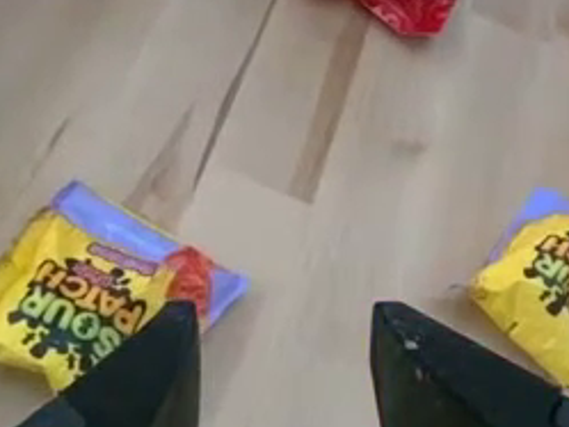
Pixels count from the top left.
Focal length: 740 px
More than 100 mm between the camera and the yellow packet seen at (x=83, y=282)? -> Yes.
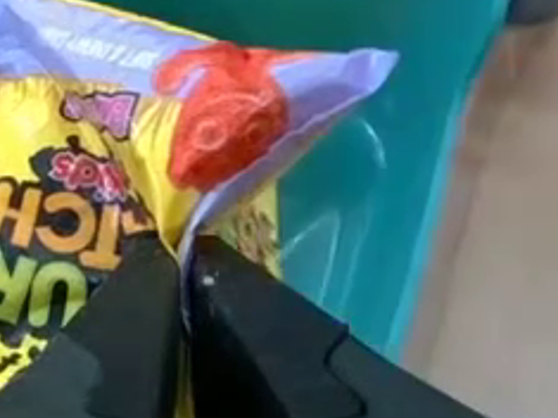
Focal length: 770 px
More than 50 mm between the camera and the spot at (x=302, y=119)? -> Yes.
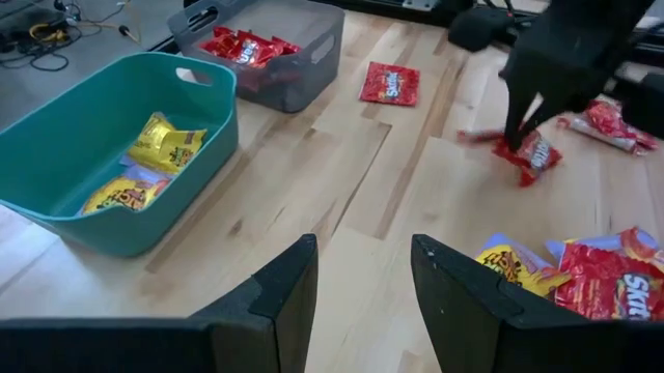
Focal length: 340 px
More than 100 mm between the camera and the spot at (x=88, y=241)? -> Yes.
